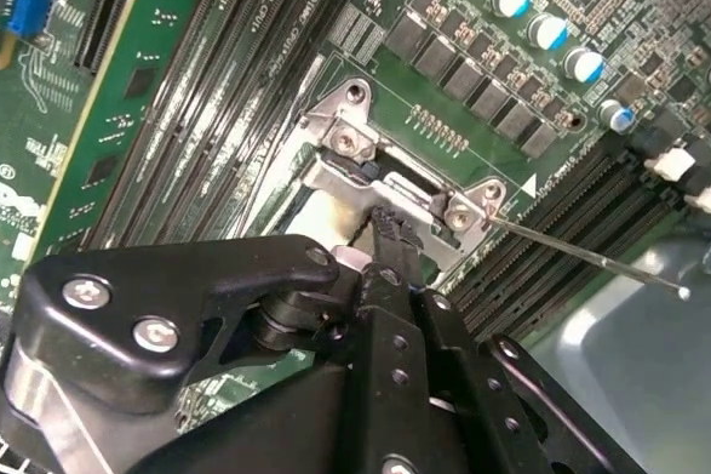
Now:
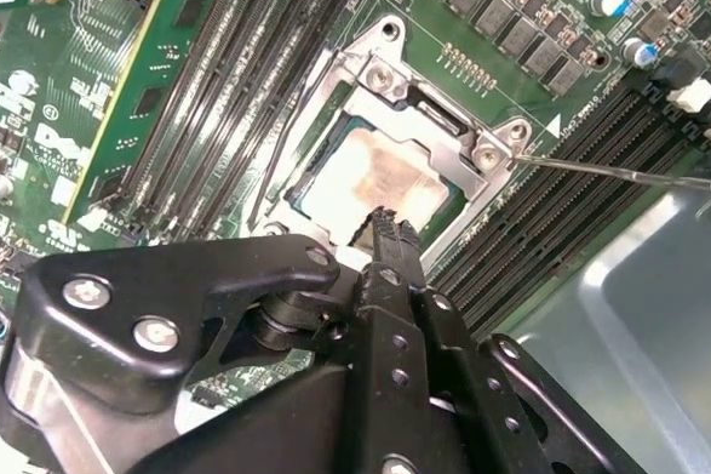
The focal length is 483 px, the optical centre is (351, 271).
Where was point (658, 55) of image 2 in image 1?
[636, 117]
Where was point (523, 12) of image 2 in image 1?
[494, 75]
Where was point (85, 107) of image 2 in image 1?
[42, 166]
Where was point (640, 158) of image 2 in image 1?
[618, 219]
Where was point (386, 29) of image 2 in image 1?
[352, 91]
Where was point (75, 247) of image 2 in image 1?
hidden
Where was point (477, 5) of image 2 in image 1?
[445, 69]
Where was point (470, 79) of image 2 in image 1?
[441, 140]
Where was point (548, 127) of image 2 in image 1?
[523, 187]
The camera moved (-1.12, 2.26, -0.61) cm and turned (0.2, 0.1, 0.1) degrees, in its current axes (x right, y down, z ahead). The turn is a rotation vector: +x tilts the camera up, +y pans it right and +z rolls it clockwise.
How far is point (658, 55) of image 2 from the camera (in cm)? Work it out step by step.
In image 1: (636, 117)
Lens distortion: small
Corrected for the turn = (636, 117) rotated by (-0.2, -0.1, -0.1) degrees = (634, 119)
Parallax in y = 119 - 55 = 64 px
Pixels from centre = 119 - 271 = -152 px
Depth = (focal length * move down - pixels from centre * move ahead) / parallax = (483 * 2.26 - (-152) * (-0.61)) / 64 = (1091.58 - 92.72) / 64 = 998.86 / 64 = 15.6 cm
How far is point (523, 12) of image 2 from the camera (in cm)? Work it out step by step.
In image 1: (494, 75)
Lens distortion: small
Corrected for the turn = (494, 75) rotated by (-0.2, -0.1, -0.1) degrees = (493, 77)
Parallax in y = 77 - 12 = 65 px
Pixels from centre = 77 - 271 = -194 px
Depth = (focal length * move down - pixels from centre * move ahead) / parallax = (483 * 2.26 - (-194) * (-0.61)) / 65 = (1091.58 - 118.34) / 65 = 973.24 / 65 = 15.0 cm
